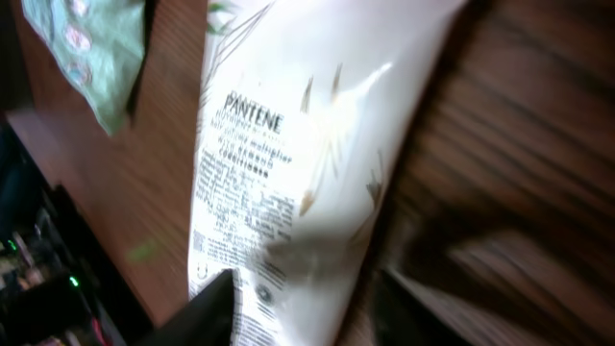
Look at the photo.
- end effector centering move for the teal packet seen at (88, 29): left by 4.0 inches / up by 2.8 inches
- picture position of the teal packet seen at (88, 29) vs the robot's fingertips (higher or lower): higher
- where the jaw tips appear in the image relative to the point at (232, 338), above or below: above
